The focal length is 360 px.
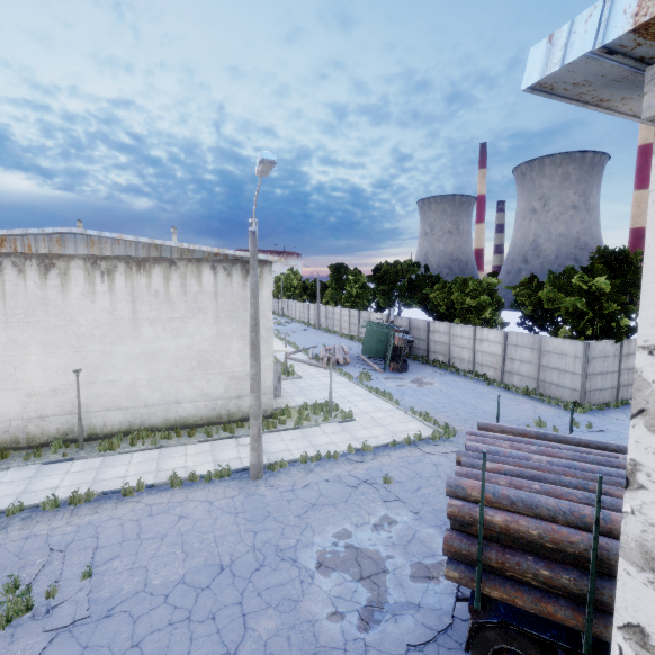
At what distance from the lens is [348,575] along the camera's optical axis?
8.56 m

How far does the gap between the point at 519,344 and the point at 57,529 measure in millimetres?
25357

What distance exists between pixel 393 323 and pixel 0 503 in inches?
1209

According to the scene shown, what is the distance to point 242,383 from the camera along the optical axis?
17.8 metres

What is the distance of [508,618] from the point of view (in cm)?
592

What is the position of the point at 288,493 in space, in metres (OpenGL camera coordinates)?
(-1.27, -5.41, -11.88)

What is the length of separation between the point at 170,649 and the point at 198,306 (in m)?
12.5

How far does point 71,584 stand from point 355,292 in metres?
45.5

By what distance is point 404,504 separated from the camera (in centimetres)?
1133

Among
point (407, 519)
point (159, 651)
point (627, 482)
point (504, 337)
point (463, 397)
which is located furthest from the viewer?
point (504, 337)

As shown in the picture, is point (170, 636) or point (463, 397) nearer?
point (170, 636)

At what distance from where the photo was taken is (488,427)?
8256 mm

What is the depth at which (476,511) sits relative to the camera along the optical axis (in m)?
5.75

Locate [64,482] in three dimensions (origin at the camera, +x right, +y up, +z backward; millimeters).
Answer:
(-9024, -5302, -12435)

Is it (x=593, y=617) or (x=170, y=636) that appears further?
(x=170, y=636)

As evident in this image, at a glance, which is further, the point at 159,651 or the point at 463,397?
the point at 463,397

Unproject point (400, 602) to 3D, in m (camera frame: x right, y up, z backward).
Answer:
(1.54, -5.84, -7.79)

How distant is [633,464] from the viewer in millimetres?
2468

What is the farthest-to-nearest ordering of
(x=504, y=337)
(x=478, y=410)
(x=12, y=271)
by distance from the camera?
1. (x=504, y=337)
2. (x=478, y=410)
3. (x=12, y=271)

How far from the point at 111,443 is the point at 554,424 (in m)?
20.2

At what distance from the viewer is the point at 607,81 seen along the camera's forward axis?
2.23 m

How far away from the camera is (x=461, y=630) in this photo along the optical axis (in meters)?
7.24

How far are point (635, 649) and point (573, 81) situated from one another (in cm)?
379
